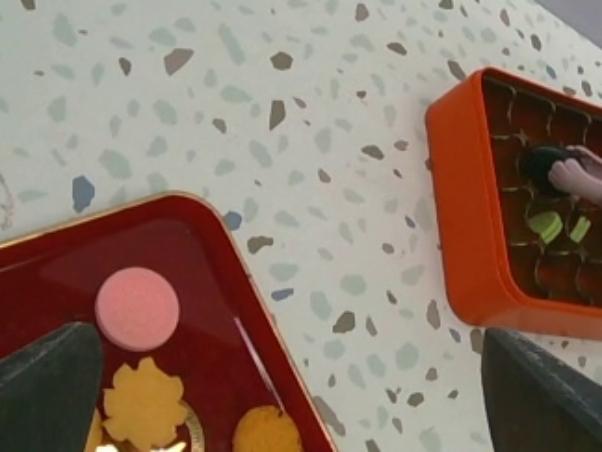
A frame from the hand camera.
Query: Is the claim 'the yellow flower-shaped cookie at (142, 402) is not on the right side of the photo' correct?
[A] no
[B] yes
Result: B
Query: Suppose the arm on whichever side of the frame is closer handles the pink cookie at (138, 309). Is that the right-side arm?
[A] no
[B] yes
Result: A
